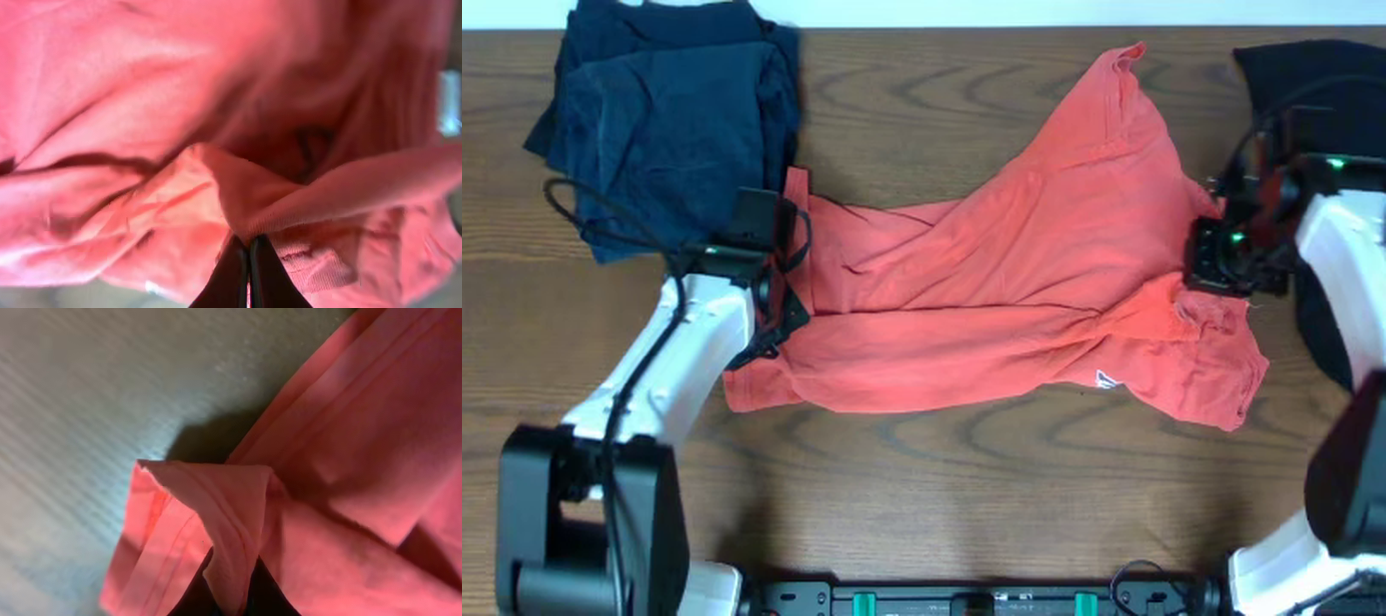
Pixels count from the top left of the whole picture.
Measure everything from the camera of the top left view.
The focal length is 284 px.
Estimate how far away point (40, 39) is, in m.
0.177
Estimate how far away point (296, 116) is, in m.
0.166
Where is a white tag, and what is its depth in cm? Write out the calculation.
Position in the image: (448, 104)
Edges: (448, 69), (448, 136)
Apparent size = 136 - 69 = 67 px
True size ≈ 3.5 cm
Depth = focal length · true size / apparent size = 284 · 3.5 / 67 = 14.8 cm
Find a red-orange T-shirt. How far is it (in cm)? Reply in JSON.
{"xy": [144, 81], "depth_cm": 17.2}
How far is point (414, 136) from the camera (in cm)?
15.6
